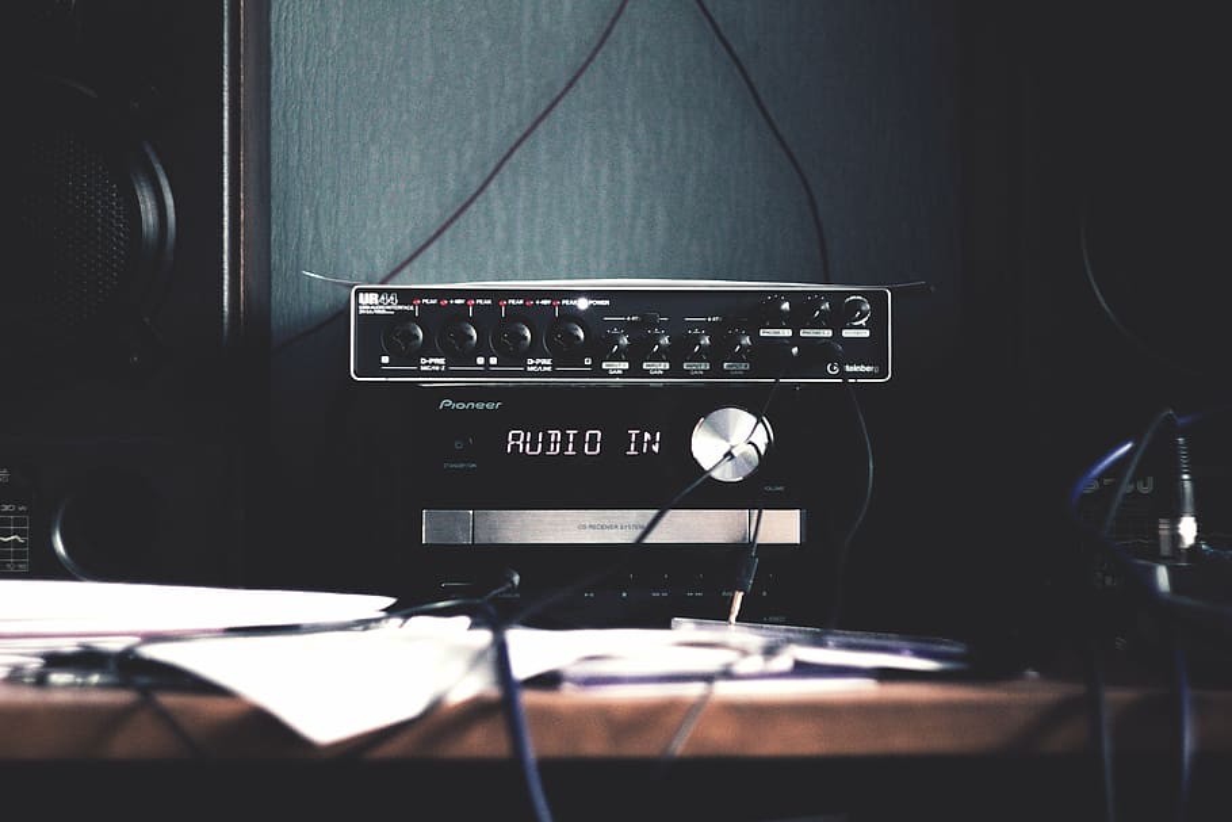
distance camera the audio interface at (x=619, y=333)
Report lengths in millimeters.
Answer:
641 millimeters
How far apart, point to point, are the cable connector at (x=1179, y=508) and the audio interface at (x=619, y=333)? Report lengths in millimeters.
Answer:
264 millimeters
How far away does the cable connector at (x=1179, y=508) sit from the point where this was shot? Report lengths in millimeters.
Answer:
565 millimeters
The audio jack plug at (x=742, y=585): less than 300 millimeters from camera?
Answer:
no
